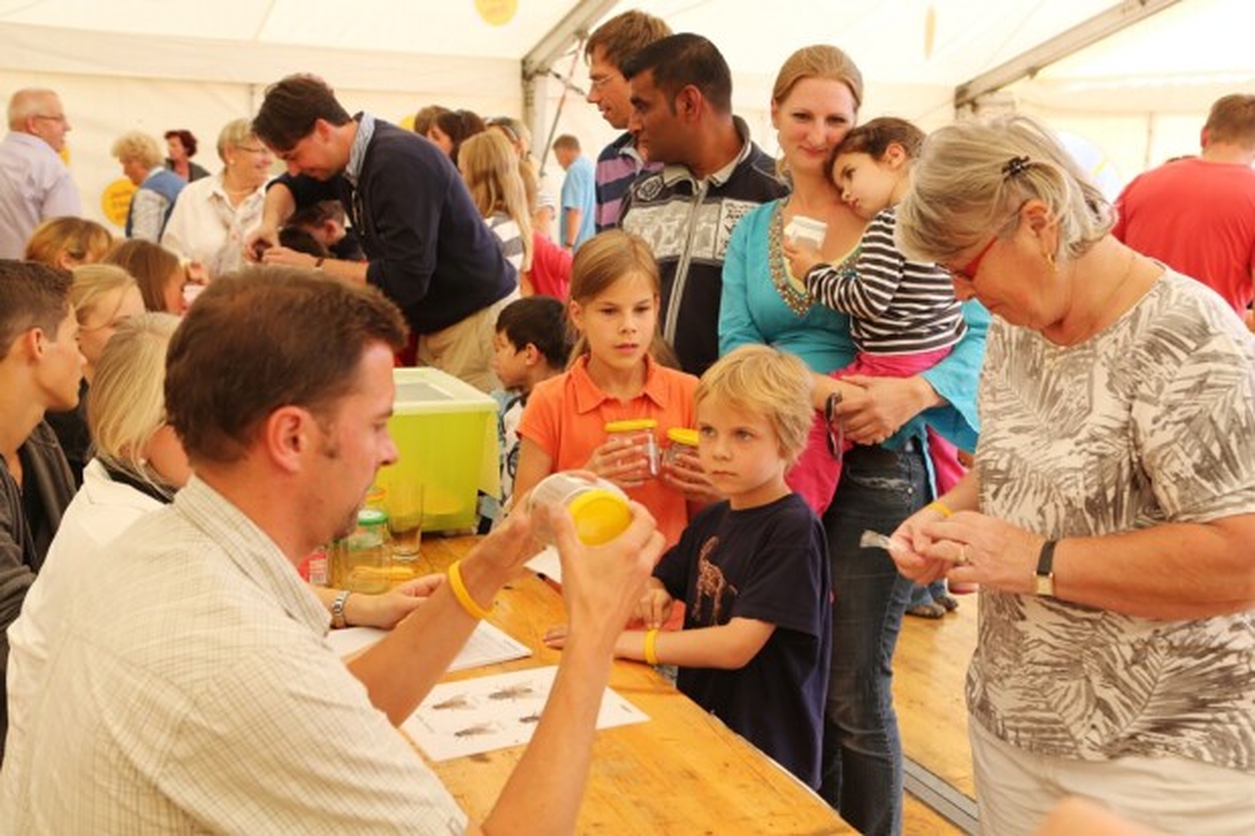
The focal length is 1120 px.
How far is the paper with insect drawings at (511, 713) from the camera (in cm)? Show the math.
Endpoints: (405, 733), (616, 692)
Physical size ≈ 34.2 cm
Size in pixels = √((616 - 405)² + (733 - 692)²) = 215 px
Distance = focal length · physical size / size in pixels = 1120 · 34.2 / 215 = 178.2 cm
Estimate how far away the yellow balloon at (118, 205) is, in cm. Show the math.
Endpoints: (125, 176), (111, 224)
Physical size ≈ 36.1 cm
Size in pixels = √((125 - 111)² + (224 - 176)²) = 50 px
Distance = focal length · physical size / size in pixels = 1120 · 36.1 / 50 = 808.6 cm
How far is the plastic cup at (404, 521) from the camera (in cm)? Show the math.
Endpoints: (407, 481), (404, 561)
Physical size ≈ 19.8 cm
Size in pixels = √((407 - 404)² + (561 - 481)²) = 80 px
Distance = focal length · physical size / size in pixels = 1120 · 19.8 / 80 = 277.2 cm
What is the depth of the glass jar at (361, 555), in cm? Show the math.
Endpoints: (364, 507), (364, 592)
Physical size ≈ 19.0 cm
Size in pixels = 592 - 507 = 85 px
Distance = focal length · physical size / size in pixels = 1120 · 19.0 / 85 = 250.4 cm
